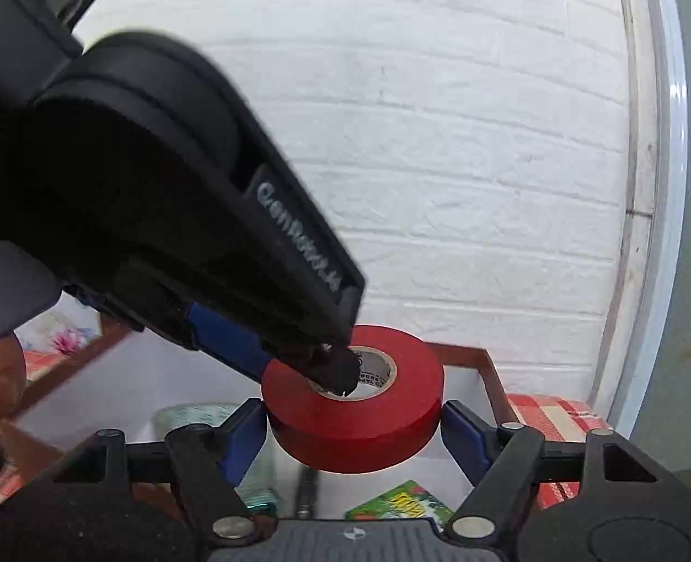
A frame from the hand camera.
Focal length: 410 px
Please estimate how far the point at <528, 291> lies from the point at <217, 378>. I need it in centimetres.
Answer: 38.2 centimeters
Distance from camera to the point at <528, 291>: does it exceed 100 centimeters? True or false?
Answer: False
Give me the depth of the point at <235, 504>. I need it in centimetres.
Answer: 6.0 centimeters
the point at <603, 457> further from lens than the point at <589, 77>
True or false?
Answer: False
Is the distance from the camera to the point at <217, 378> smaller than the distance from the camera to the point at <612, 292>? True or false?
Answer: True
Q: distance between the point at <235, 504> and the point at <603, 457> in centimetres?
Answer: 7.4 centimeters
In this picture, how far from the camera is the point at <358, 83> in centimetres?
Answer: 44.6 centimeters
